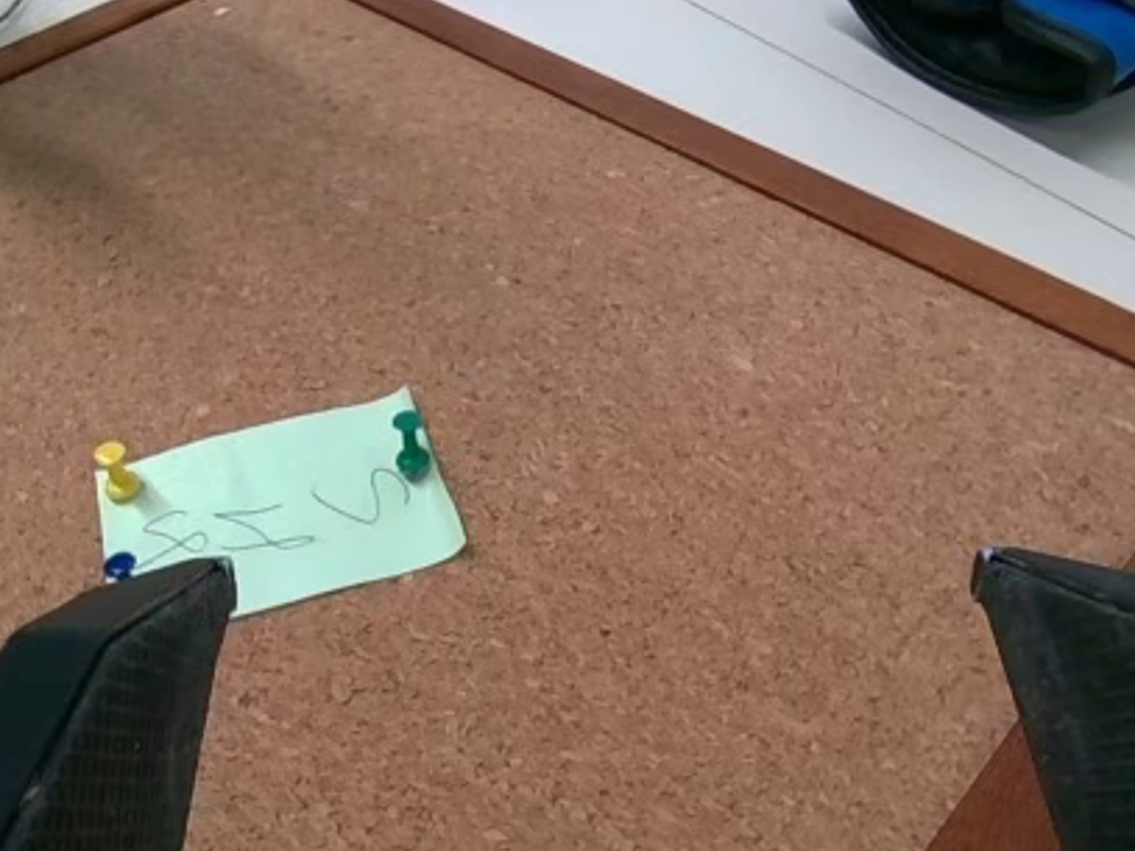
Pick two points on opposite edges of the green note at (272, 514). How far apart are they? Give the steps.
Physical size ≈ 6.9 cm
Edge pixels: (129, 551), (440, 471)
Apparent size = √((440 - 129)² + (551 - 471)²) = 321 px
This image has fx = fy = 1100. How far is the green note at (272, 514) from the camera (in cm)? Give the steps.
Distance from the camera = focal length · physical size / apparent size = 1100 · 6.9 / 321 = 23.6 cm
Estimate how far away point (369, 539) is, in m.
0.236
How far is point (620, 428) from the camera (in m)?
0.256
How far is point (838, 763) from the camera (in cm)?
20.0
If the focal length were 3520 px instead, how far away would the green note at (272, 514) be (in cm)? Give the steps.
Distance from the camera = focal length · physical size / apparent size = 3520 · 6.9 / 321 = 75.7 cm
